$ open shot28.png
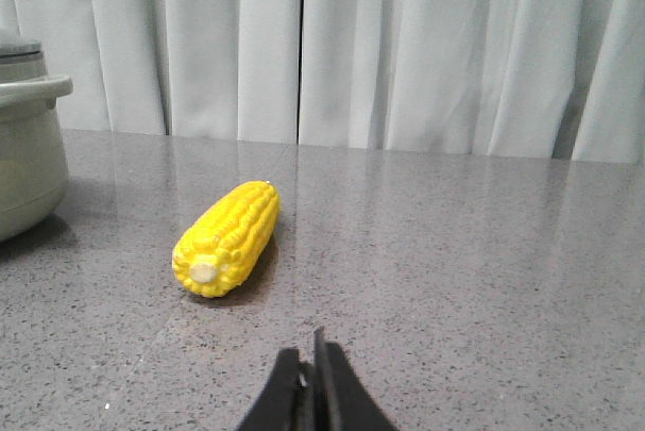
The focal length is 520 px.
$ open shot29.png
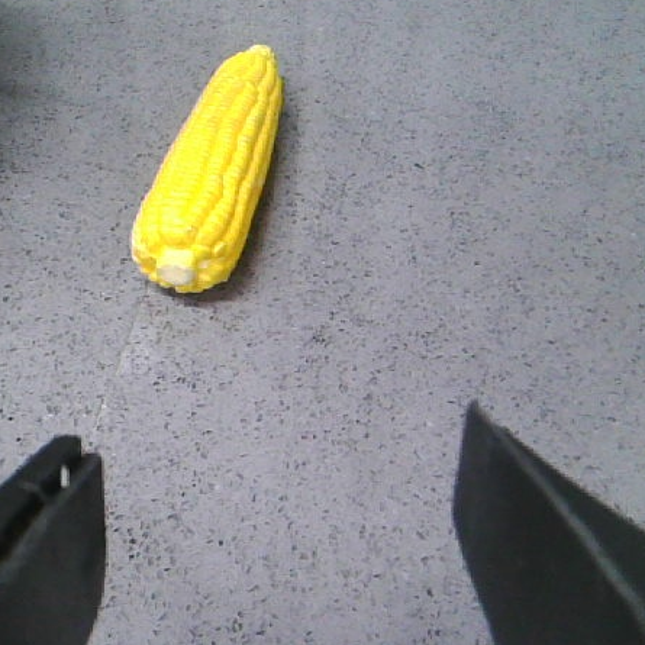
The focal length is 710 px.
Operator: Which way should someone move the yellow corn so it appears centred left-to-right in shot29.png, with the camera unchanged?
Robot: Right.
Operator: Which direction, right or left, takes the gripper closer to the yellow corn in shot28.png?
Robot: Left.
